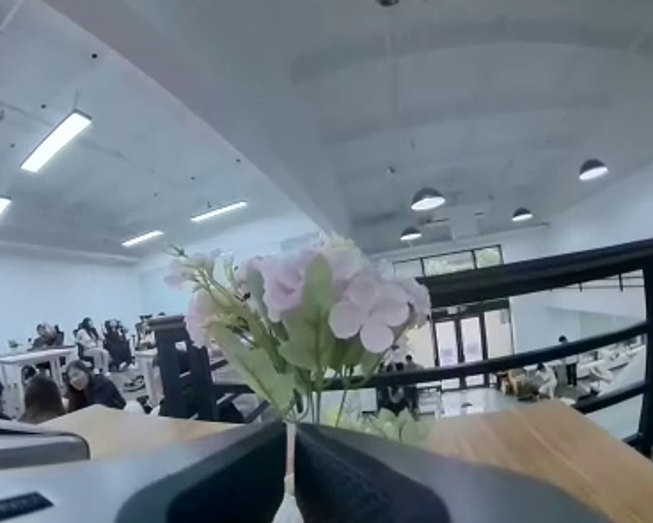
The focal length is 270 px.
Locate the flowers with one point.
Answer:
[306, 300]

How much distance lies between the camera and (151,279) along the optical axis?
19.038 feet

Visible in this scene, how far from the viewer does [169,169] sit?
4.095 m

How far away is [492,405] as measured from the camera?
3.990 meters

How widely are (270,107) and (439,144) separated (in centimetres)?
368.5

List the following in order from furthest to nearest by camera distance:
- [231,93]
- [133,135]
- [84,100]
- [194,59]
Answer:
[133,135], [84,100], [231,93], [194,59]

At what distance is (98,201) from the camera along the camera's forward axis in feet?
13.904

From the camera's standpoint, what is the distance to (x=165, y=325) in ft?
2.489

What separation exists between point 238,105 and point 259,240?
4.240 meters

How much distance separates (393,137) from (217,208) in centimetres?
332.1

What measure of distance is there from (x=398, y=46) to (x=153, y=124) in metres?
3.197

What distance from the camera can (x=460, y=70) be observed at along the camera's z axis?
9.810ft

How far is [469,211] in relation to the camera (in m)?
5.646

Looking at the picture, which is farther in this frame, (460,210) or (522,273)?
(460,210)

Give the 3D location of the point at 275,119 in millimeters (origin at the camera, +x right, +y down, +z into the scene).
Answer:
(-424, -1267, 2219)

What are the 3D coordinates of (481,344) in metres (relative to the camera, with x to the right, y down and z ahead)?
(3.379, 1.729, 5.268)

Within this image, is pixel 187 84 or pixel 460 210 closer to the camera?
pixel 187 84

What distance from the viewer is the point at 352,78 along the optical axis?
9.998ft
